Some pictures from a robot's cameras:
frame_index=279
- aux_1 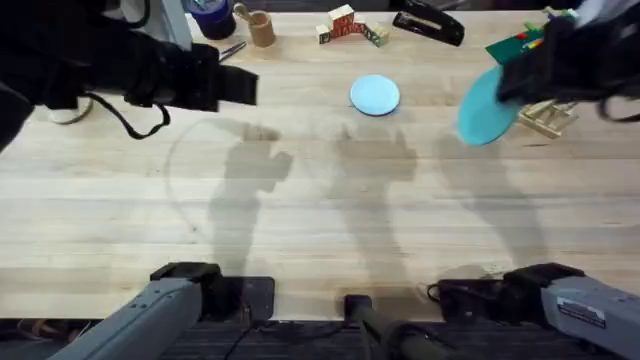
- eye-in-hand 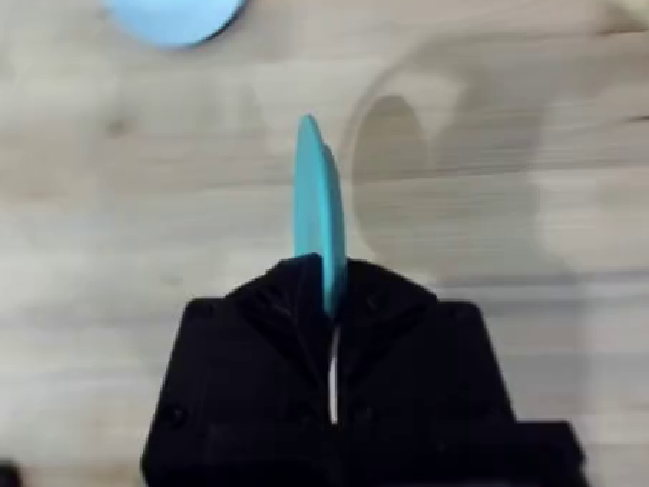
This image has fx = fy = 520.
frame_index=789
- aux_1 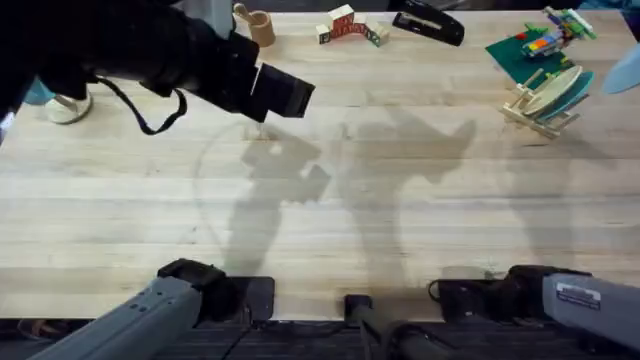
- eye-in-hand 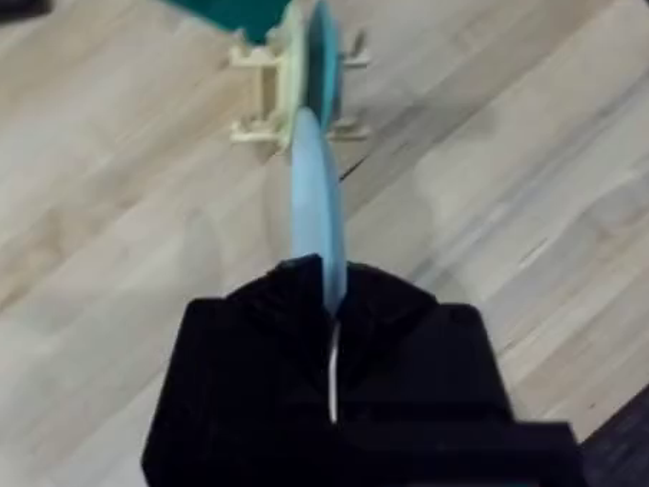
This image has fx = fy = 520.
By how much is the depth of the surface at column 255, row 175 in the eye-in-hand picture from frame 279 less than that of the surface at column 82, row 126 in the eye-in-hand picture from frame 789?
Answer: 73 millimeters
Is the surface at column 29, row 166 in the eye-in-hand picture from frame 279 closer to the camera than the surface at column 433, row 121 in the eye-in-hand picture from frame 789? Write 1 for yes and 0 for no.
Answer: 1
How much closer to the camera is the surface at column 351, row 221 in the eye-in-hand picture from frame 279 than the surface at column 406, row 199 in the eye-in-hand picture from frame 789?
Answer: 89 millimeters
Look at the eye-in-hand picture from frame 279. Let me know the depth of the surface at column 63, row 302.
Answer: 458 millimeters
